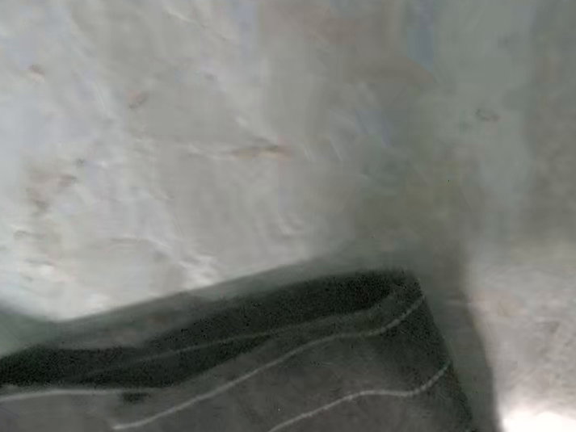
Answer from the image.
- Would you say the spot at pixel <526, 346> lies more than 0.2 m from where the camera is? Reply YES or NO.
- NO
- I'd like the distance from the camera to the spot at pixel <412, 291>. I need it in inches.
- It's about 3.6 in away.
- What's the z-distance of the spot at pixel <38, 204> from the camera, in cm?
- Maybe 11.3 cm.
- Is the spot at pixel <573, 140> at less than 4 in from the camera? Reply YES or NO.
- YES
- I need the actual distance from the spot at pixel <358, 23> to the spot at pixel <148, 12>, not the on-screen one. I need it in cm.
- Close to 3.4 cm.
